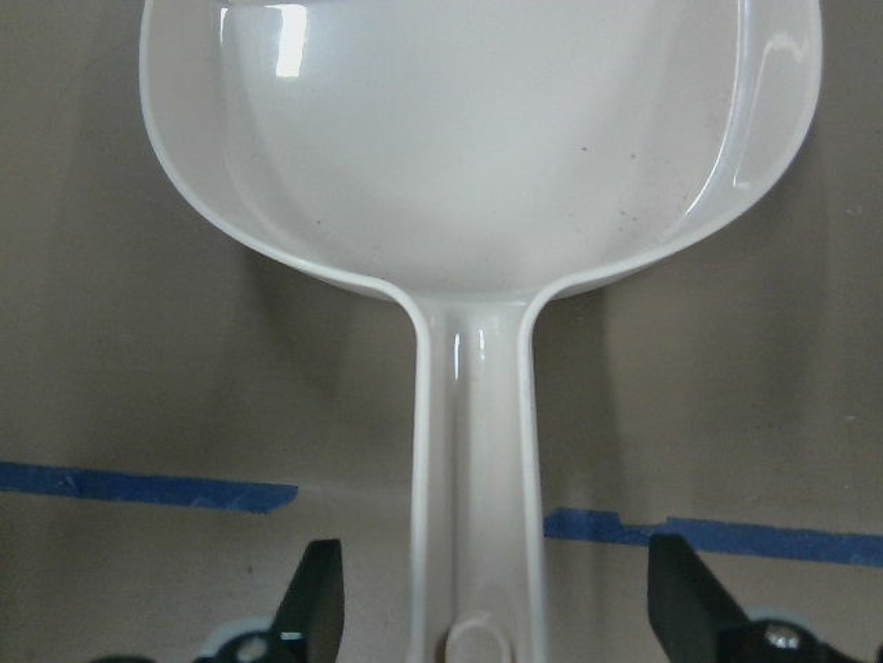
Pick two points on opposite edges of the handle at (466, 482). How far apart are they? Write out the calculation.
Actual span ≈ 2.8 cm
Edge pixels: (414, 482), (538, 482)
Span in pixels = 538 - 414 = 124 px
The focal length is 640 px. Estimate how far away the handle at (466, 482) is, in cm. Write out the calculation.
Depth = focal length × actual span / span in pixels = 640 × 2.8 / 124 = 14.5 cm
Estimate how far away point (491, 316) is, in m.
0.163
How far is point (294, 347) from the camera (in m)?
0.234
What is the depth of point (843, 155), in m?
0.234
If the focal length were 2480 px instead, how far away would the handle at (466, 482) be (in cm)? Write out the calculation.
Depth = focal length × actual span / span in pixels = 2480 × 2.8 / 124 = 56.0 cm
